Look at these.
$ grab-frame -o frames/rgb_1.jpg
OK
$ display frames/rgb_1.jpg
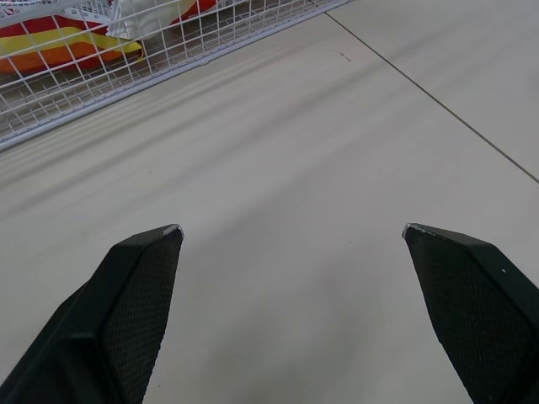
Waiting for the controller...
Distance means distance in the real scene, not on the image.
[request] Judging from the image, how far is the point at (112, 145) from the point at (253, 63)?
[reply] Roughly 142 mm.
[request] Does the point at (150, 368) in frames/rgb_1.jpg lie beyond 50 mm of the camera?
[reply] Yes.
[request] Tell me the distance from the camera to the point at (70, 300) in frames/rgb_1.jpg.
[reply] I'd estimate 63 mm.
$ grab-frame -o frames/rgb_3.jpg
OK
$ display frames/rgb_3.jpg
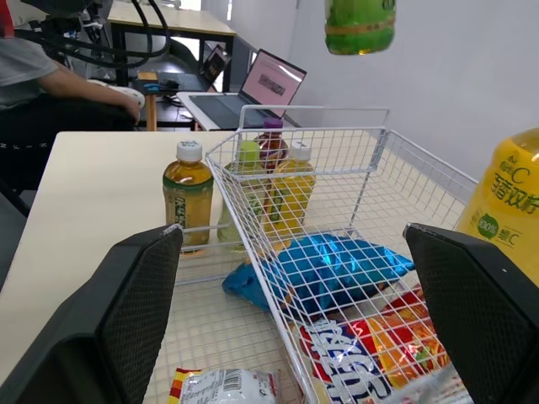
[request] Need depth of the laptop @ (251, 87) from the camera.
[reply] Roughly 1287 mm from the viewpoint.
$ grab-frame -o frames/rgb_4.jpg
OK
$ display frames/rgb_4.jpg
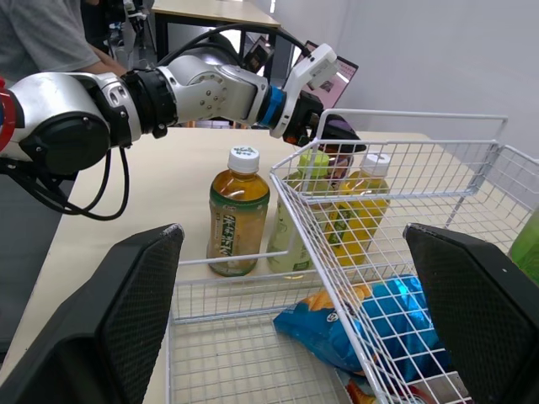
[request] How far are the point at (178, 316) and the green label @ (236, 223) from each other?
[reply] About 108 mm, straight-line.
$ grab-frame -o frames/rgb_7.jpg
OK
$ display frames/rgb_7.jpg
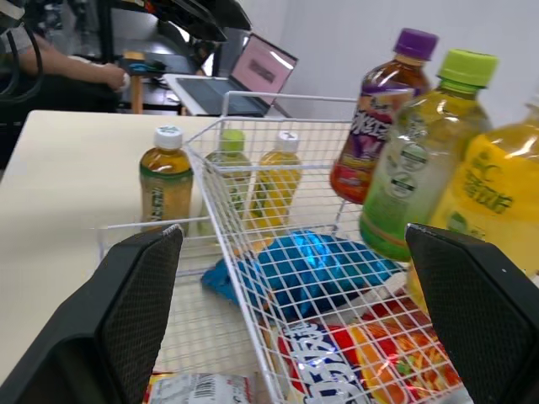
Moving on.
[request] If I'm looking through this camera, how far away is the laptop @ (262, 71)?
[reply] Close to 1180 mm.
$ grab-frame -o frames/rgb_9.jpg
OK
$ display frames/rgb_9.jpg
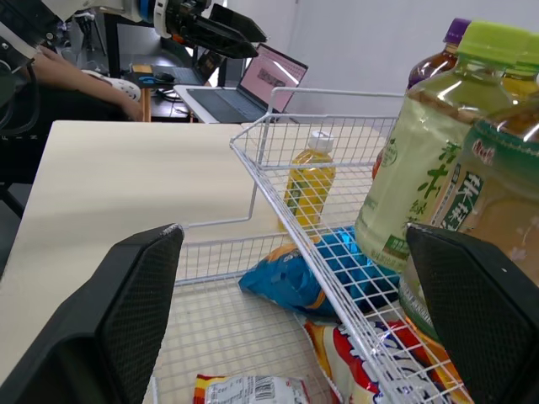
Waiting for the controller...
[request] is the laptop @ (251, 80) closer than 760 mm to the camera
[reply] No.
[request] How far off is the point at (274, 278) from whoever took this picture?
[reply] It's about 266 mm away.
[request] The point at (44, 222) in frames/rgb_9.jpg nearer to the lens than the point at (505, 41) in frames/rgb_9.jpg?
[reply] No.
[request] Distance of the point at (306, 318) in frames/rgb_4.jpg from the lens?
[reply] Somewhere near 270 mm.
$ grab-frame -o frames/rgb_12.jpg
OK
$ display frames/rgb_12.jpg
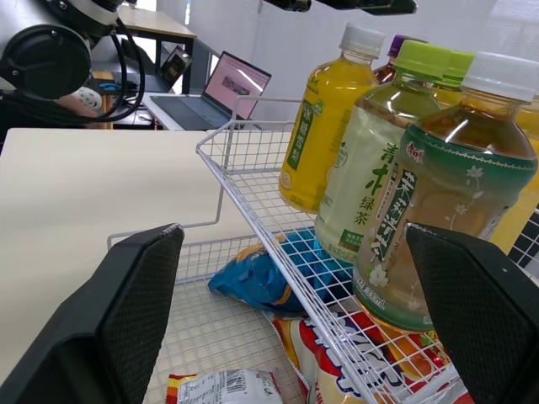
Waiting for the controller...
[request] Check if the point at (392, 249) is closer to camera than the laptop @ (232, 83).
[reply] Yes.
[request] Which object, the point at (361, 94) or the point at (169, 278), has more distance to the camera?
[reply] the point at (361, 94)
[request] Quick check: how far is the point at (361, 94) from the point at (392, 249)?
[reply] Just about 119 mm.
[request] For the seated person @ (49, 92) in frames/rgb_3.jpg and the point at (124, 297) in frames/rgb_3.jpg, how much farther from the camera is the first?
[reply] 946 mm.
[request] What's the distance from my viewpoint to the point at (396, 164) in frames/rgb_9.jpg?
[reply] Estimated at 196 mm.
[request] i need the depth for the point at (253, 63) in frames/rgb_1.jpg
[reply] 297 mm from the camera.
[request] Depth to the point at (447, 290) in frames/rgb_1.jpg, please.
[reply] 81 mm, roughly.
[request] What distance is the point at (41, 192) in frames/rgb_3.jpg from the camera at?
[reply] 499 mm, roughly.
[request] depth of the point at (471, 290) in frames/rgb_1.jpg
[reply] Approximately 71 mm.
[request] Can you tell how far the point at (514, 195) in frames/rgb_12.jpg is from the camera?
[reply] 143 mm, roughly.
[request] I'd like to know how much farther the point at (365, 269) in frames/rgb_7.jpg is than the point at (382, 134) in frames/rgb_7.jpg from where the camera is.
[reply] 44 mm, approximately.
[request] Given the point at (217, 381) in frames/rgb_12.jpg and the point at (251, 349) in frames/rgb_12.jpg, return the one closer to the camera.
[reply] Going with the point at (217, 381) in frames/rgb_12.jpg.
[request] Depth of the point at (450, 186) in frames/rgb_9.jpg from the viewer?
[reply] 156 mm or so.
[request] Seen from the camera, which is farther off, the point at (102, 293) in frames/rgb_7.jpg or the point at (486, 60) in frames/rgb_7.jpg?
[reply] The point at (486, 60) in frames/rgb_7.jpg, by depth.
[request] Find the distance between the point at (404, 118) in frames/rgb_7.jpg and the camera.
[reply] About 224 mm.
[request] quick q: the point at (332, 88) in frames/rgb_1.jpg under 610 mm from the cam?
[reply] Yes.
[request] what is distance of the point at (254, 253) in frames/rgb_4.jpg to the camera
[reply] Approximately 362 mm.
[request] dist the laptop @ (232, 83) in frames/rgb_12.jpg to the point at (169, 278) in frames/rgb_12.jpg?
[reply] Just about 1223 mm.
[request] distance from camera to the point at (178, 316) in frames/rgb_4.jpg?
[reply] About 323 mm.
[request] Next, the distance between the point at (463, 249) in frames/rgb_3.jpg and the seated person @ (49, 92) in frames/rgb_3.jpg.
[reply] Somewhere around 1234 mm.
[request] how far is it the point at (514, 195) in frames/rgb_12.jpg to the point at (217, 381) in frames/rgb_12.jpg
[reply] Just about 237 mm.
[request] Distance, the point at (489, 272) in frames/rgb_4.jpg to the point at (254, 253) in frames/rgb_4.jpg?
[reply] 304 mm
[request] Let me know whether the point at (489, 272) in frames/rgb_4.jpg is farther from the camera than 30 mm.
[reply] Yes.
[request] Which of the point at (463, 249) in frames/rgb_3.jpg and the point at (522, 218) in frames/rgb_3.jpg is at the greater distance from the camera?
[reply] Looks like the point at (522, 218) in frames/rgb_3.jpg.
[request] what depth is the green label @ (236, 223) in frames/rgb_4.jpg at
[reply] 328 mm, roughly.
